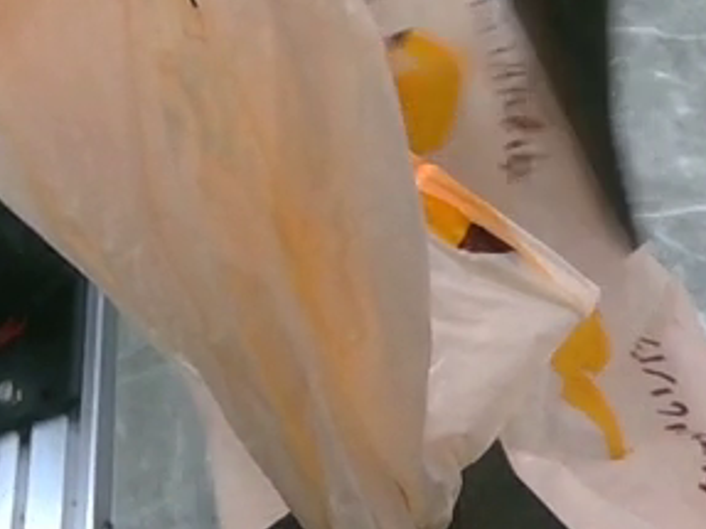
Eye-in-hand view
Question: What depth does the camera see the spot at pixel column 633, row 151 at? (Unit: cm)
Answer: Maybe 50.2 cm.

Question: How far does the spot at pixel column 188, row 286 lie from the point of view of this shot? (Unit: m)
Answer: It's about 0.090 m away.

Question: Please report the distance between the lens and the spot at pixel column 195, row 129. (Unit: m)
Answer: The camera is 0.088 m from the spot at pixel column 195, row 129.

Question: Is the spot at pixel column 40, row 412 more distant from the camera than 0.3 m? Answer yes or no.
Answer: yes

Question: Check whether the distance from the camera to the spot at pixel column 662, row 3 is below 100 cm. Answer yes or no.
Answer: yes

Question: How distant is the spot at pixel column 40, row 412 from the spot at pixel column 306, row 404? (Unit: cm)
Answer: 48.5 cm or so.

